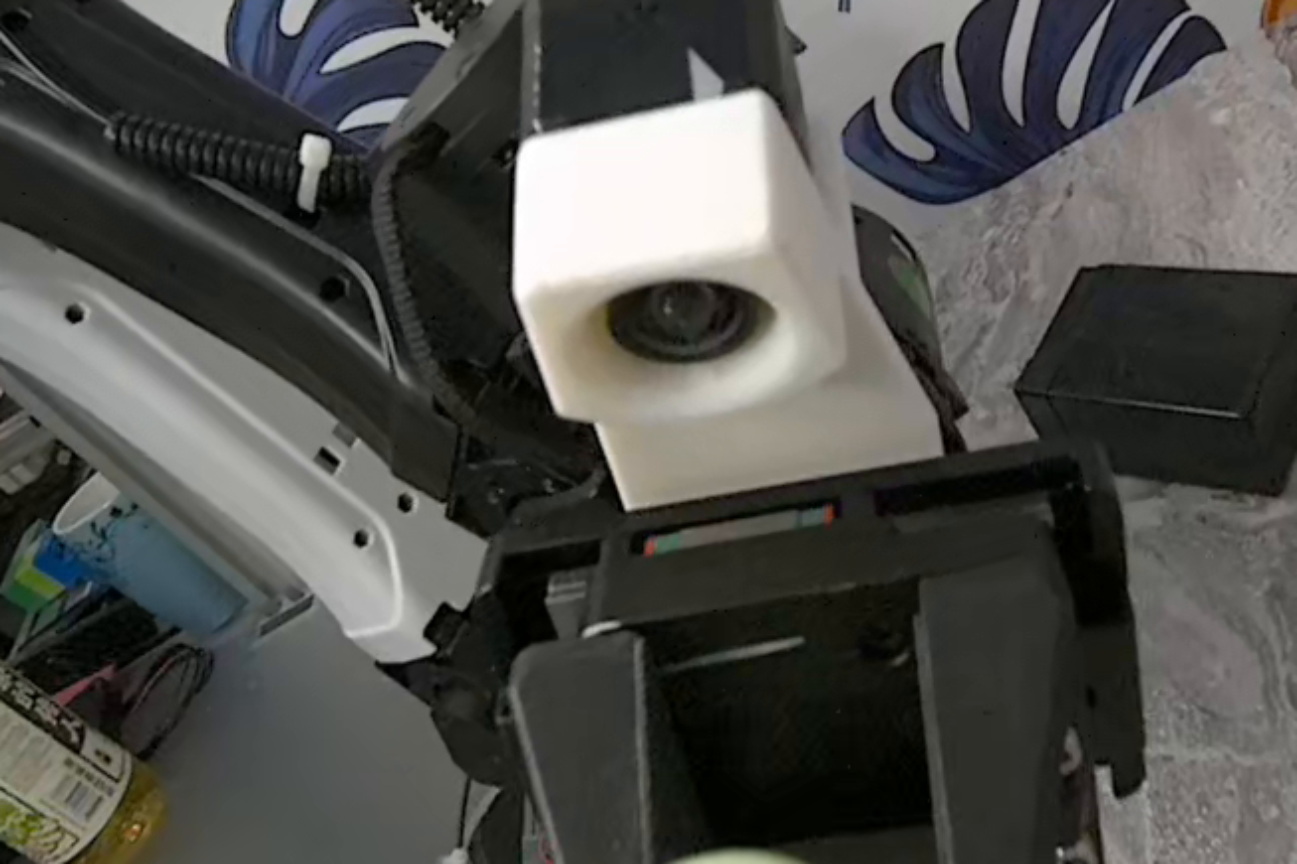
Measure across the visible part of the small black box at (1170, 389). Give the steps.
Actual span ~ 8.2 cm
Edge pixels: (1157, 480), (1189, 268)
Span in the image = sqrt((1189 - 1157)**2 + (480 - 268)**2) = 214 px
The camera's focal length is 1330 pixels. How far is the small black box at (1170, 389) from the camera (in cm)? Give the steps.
Depth = focal length * actual span / span in the image = 1330 * 8.2 / 214 = 51.0 cm
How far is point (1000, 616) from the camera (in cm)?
18.4
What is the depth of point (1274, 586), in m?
0.488
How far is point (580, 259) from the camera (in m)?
0.161
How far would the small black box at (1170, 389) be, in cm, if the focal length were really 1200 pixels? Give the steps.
Depth = focal length * actual span / span in the image = 1200 * 8.2 / 214 = 46.0 cm
